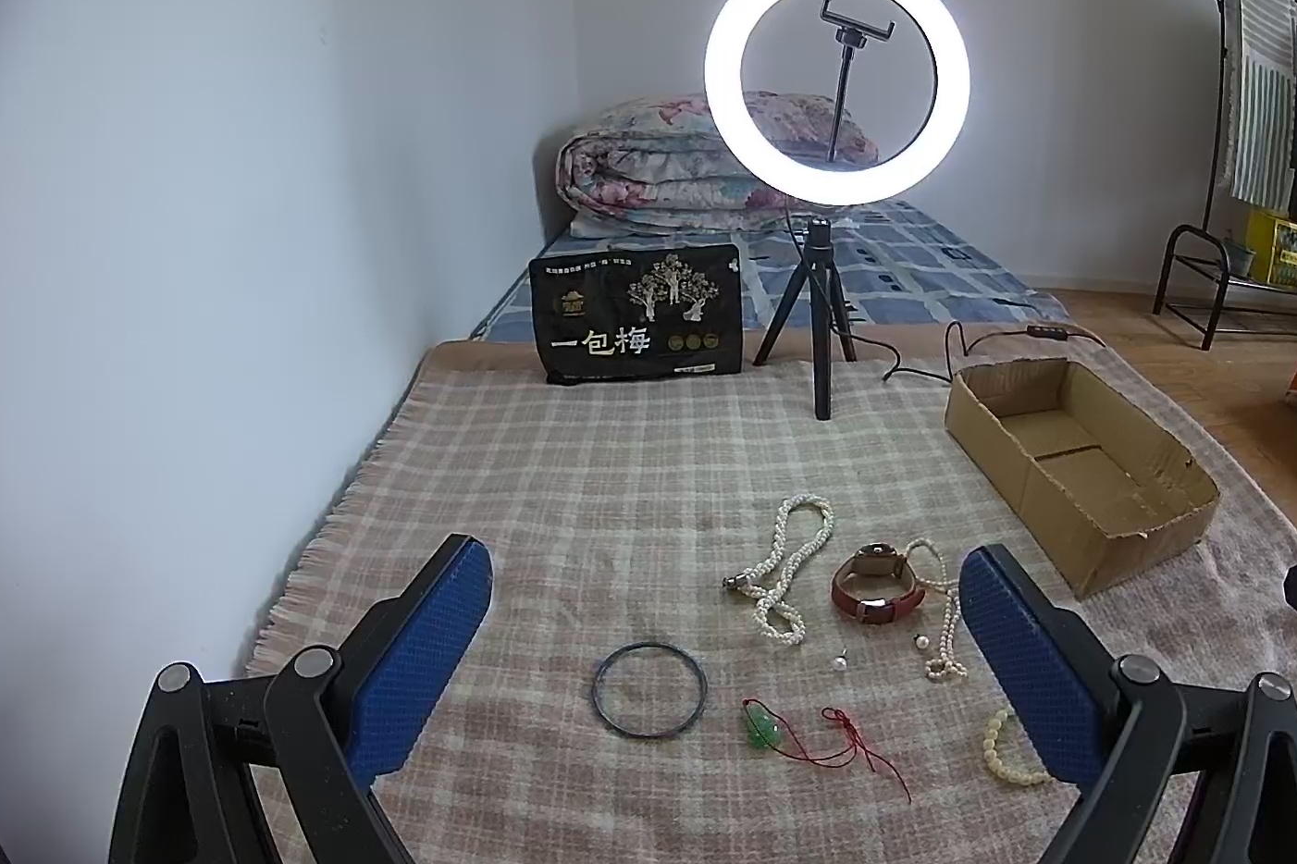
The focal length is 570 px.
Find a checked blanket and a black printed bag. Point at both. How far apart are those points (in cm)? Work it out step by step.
Checked blanket: at (551, 502), depth ≈ 46.0 cm
Black printed bag: at (636, 327), depth ≈ 63.1 cm
Difference in the image plane ≈ 17.0 cm
Depth difference = 63.1 − 46.0 = 17.1 cm
Straight-line distance = √(difference in the image plane² + depth difference²) = √(17.0² + 17.1²) = 24.1 cm
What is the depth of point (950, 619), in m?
0.345
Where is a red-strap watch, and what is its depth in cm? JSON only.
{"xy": [877, 595], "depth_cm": 37.0}
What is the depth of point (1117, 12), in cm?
135.9
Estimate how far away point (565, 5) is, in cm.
132.4
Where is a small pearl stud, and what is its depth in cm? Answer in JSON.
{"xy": [840, 661], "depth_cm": 32.0}
